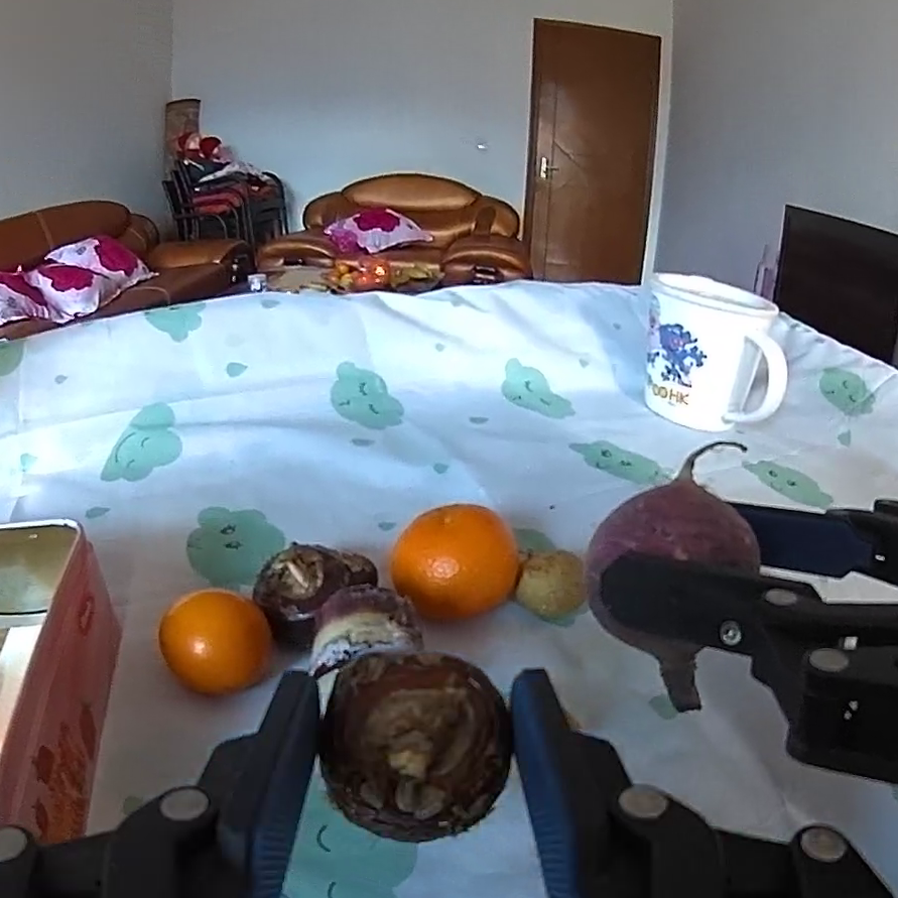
Q1. If a horizontal line swept up the image from its bottom edge, which would it touch first, the mug or the orange at (x=457, y=562)?
A1. the orange

Q2. Which side edge of the image, left or right, would the mug reach first if pushed sideways along the shortest route out?
A2. right

Q3. Compared with the mug, does the orange at (x=457, y=562) have more room between it and the photo's top edge?
A3. yes

Q4. Excluding the object nearer the left edge of the view, which one remains, the mug or the orange at (x=457, y=562)?
A4. the mug

Q5. If the mug and the orange at (x=457, y=562) were lined up directly in front of the lens without changing how far each is from it, which would stay fully visible, the mug or the orange at (x=457, y=562)?
A5. the orange

